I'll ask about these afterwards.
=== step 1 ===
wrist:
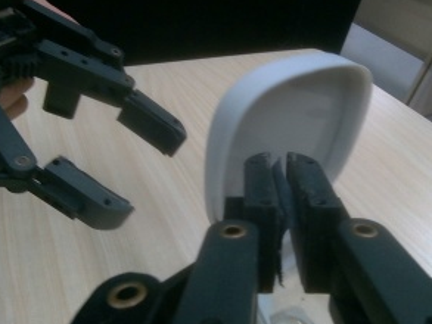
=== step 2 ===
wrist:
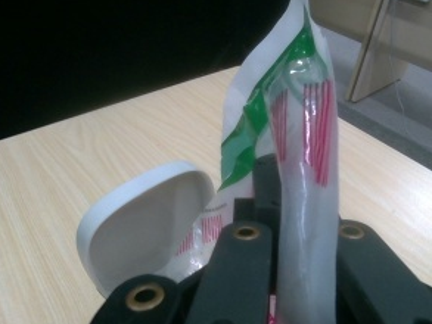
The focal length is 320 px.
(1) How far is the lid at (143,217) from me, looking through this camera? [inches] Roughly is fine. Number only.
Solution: 6
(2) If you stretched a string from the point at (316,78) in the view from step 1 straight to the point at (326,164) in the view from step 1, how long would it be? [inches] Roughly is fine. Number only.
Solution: 2
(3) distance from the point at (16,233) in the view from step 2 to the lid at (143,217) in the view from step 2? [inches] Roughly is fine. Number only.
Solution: 10
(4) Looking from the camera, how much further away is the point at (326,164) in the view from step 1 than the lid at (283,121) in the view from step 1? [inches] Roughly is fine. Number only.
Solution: 2
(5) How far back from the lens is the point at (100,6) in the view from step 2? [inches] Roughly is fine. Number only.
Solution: 27
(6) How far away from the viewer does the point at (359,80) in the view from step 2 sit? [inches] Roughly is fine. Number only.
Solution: 63
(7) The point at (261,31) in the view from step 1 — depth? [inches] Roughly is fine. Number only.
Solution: 39
